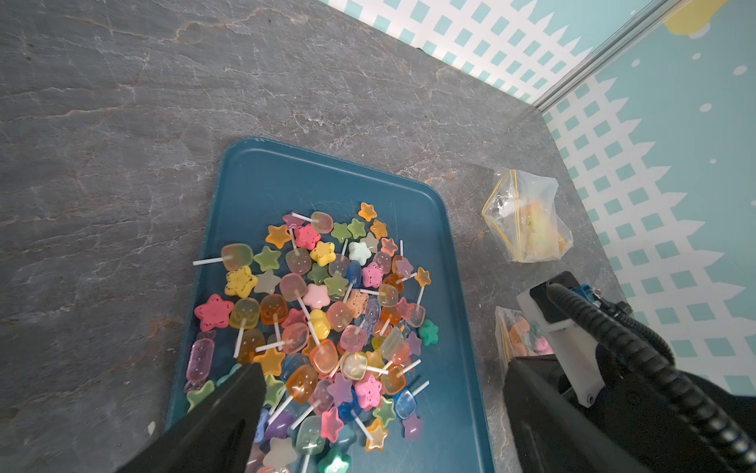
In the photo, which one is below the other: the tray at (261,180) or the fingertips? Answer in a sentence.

In the photo, the fingertips are below the tray at (261,180).

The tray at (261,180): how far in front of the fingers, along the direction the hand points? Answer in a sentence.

Looking down the gripper's axis, the fingertips are behind the tray at (261,180) by 18.6cm.

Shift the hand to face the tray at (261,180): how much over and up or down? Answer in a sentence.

To face the tray at (261,180) head-on, the hand should translate 11.6cm to the left and 1.2cm up.

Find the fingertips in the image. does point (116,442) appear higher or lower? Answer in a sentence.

Point (116,442) is lower in the image.

